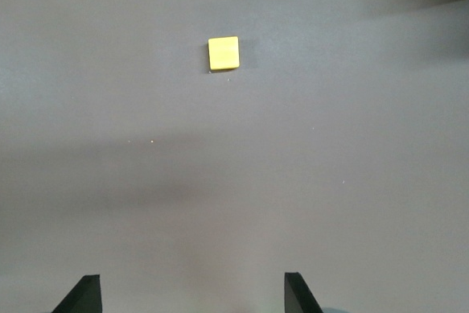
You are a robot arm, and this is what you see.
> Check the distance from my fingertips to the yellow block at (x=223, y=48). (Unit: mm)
I'd put it at 447mm.
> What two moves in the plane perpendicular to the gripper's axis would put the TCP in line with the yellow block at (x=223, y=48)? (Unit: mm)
The gripper should go 31mm to the right and 215mm up.
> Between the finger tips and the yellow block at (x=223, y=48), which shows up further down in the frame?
In the frame, the finger tips appear further down.
